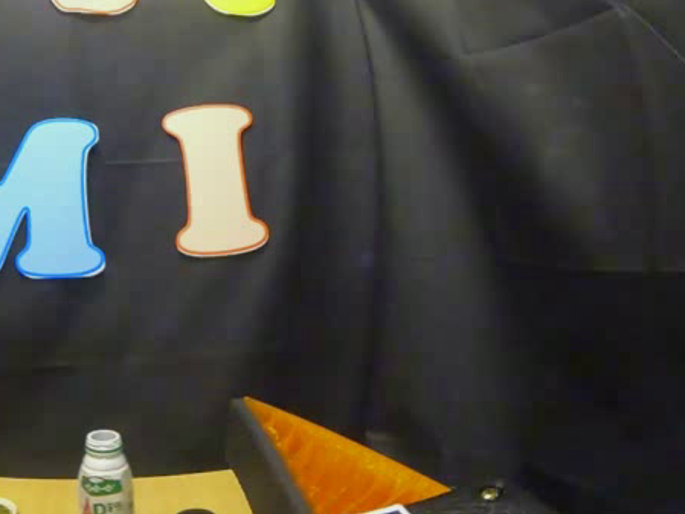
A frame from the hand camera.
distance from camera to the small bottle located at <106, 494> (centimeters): 42.3
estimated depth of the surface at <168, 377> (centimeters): 78.7
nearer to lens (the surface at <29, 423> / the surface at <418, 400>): surface at <29, 423>
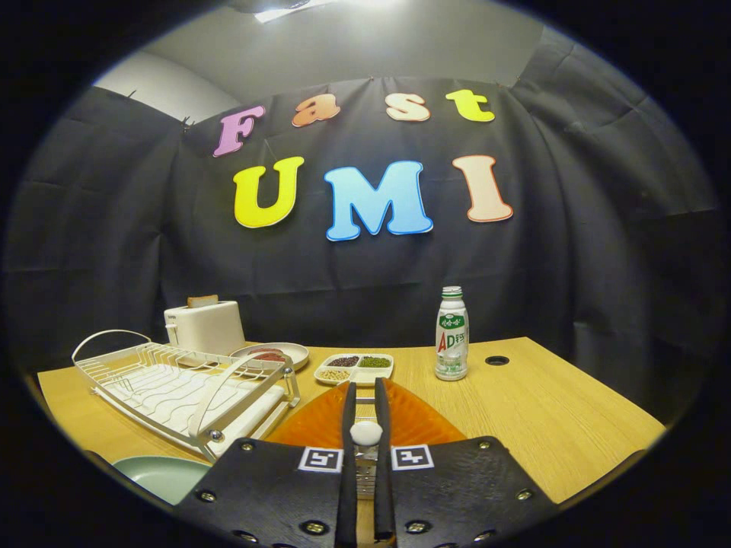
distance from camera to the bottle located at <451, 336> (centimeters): 40.4
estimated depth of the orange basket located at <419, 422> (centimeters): 8.4
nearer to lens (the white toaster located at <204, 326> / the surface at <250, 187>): white toaster located at <204, 326>
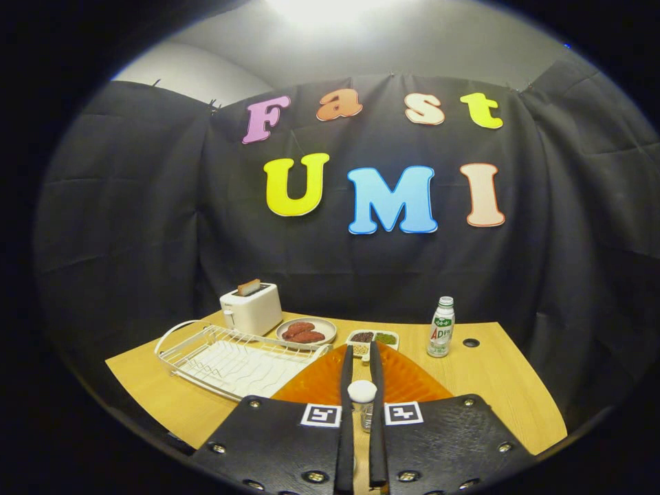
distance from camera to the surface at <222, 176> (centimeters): 99.1
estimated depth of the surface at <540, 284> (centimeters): 60.3
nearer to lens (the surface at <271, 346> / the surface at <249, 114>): surface at <271, 346>
